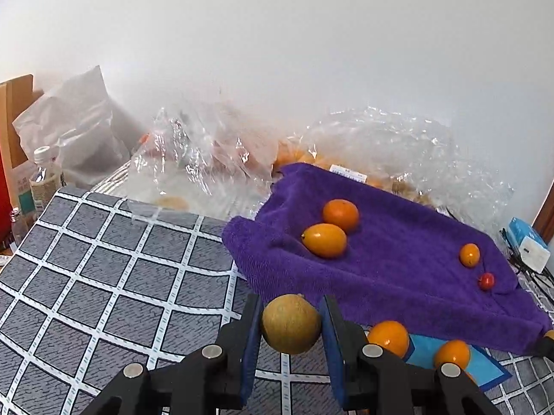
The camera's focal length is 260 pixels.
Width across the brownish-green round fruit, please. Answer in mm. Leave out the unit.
26

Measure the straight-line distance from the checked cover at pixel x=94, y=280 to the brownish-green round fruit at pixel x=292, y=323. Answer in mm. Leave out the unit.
161

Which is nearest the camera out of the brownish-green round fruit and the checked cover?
brownish-green round fruit

